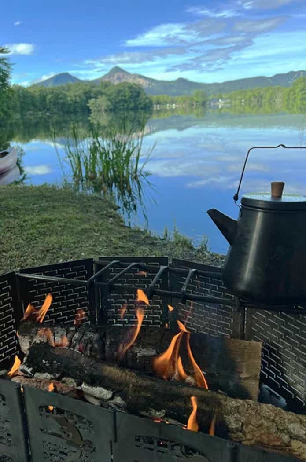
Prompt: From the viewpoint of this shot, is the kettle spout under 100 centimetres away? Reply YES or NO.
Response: YES.

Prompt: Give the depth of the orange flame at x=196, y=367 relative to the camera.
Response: ~80.8 centimetres.

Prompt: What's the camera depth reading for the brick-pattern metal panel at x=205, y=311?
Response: ~92.3 centimetres.

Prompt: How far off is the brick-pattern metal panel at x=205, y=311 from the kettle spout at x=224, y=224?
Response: ~26.1 centimetres.

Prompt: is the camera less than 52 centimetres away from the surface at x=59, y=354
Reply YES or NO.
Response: NO.

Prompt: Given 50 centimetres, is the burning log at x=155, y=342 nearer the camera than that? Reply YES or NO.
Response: NO.

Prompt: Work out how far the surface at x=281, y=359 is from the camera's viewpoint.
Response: ~83.2 centimetres.

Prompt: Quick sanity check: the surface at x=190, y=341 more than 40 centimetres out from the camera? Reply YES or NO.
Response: YES.

